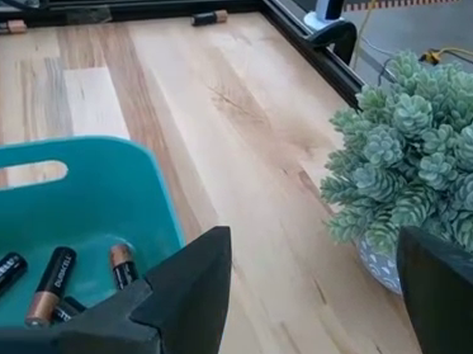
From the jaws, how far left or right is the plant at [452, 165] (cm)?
Right 8 cm.
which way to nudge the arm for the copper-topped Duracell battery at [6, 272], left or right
Left.
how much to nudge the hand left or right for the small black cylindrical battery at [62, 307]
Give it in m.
Left 0.13 m.
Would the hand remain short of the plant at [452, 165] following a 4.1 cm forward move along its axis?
Yes.
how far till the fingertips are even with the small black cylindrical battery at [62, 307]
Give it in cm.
10 cm.
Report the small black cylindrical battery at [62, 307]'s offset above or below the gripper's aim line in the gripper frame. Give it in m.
Down 0.10 m.
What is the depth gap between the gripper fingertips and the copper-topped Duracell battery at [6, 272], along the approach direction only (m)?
0.11 m.
